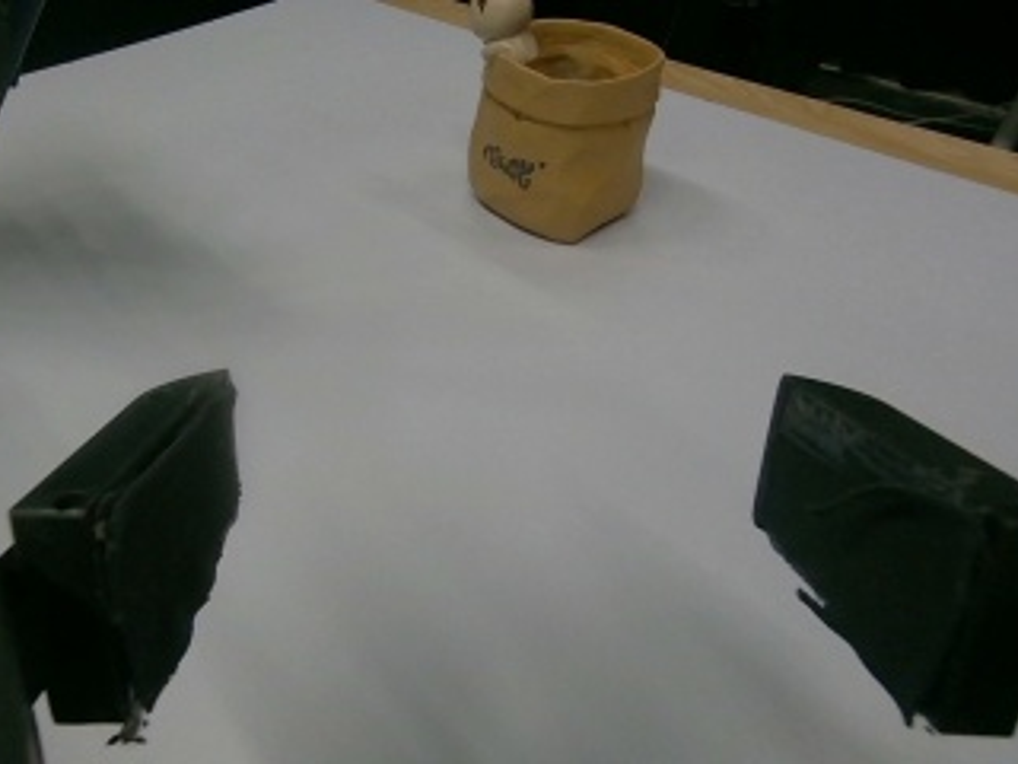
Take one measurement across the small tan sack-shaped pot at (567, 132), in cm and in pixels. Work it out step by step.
True size ≈ 7.6 cm
Opposite edges: (478, 109), (643, 140)
Size in the image = √((643 - 478)² + (140 - 109)²) = 168 px
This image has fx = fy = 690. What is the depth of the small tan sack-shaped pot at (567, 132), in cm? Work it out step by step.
Depth = focal length · true size / size in the image = 690 · 7.6 / 168 = 31.2 cm
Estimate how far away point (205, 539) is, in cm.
8.4
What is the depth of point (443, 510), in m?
0.22
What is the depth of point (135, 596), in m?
0.07
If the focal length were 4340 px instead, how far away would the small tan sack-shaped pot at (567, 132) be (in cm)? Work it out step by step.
Depth = focal length · true size / size in the image = 4340 · 7.6 / 168 = 196.3 cm
